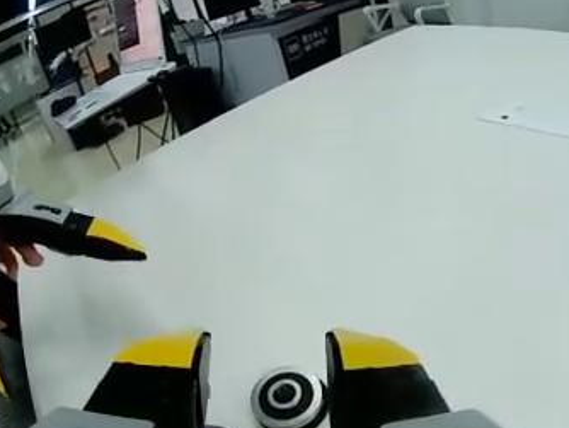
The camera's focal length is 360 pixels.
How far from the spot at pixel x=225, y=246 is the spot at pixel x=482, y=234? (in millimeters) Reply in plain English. distance from the spot at pixel x=482, y=234 to the spot at pixel x=225, y=246 is roughly 233 millimeters
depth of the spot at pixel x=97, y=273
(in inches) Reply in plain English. The distance from the camera to the spot at pixel x=97, y=273 is 14 inches.
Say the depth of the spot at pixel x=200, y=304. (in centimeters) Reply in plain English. The distance between the lens and the spot at pixel x=200, y=304 is 29 centimeters.
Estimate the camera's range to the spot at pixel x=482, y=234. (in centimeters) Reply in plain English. From the viewpoint of this photo, the spot at pixel x=482, y=234 is 26 centimeters away.
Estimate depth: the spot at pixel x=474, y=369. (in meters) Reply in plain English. The spot at pixel x=474, y=369 lies at roughly 0.18 meters from the camera.
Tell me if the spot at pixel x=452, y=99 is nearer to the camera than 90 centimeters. yes
